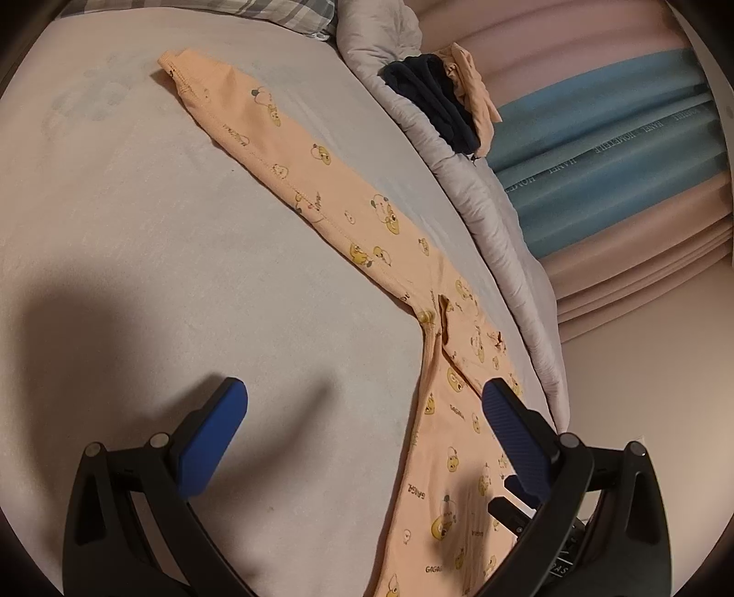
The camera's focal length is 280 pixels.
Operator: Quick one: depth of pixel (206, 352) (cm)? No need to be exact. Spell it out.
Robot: Eleven centimetres.
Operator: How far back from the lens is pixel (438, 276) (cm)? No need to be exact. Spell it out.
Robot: Thirty-three centimetres.
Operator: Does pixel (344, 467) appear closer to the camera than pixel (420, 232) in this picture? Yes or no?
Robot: Yes.
